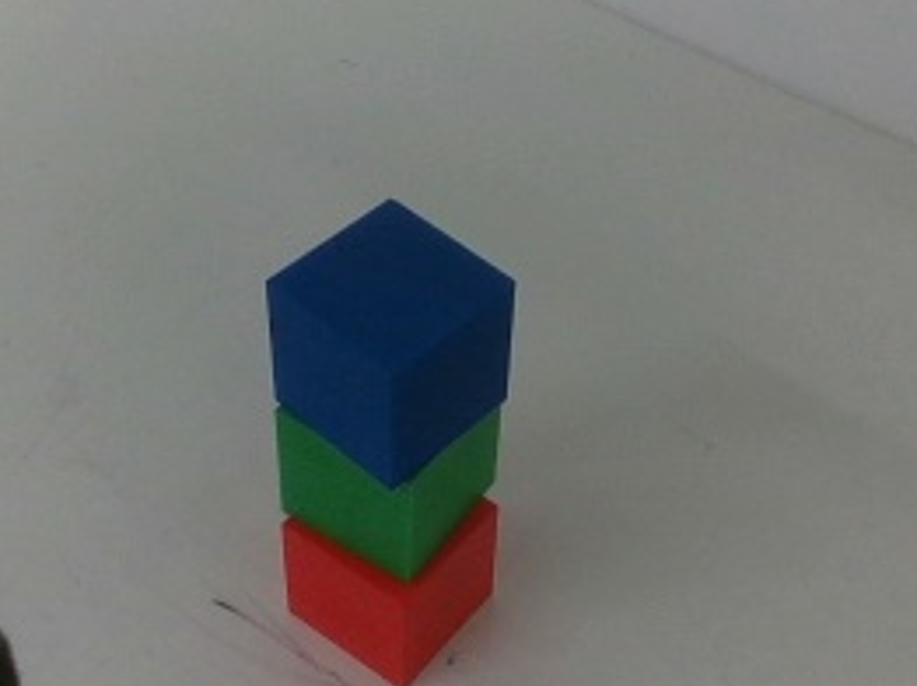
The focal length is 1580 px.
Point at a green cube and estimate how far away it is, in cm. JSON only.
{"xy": [393, 523], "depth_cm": 45.7}
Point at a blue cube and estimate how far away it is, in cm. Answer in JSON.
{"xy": [393, 309], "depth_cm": 42.4}
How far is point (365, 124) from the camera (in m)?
0.72
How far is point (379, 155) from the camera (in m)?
0.70
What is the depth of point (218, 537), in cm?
55.6
